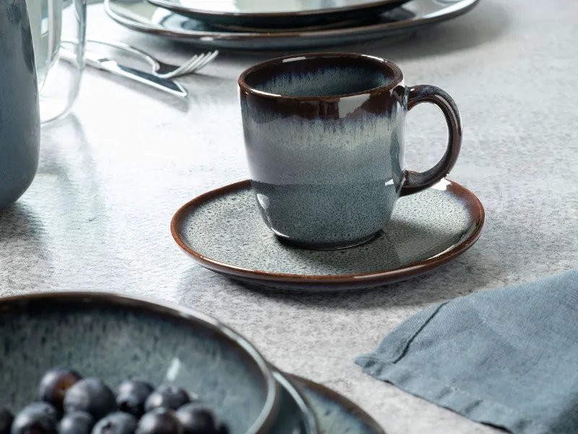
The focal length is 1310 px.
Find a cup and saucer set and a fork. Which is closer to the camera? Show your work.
Cup and saucer set: pixel (331, 183), depth ≈ 62.3 cm
Fork: pixel (160, 65), depth ≈ 101.2 cm
Comparison: 62.3 < 101.2
Closer to the camera: cup and saucer set
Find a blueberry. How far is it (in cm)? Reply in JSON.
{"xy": [90, 398], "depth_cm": 46.4}
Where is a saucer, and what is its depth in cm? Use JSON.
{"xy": [361, 266], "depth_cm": 62.4}
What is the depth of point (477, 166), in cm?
78.2
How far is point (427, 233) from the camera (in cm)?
65.8
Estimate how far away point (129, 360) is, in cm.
48.4
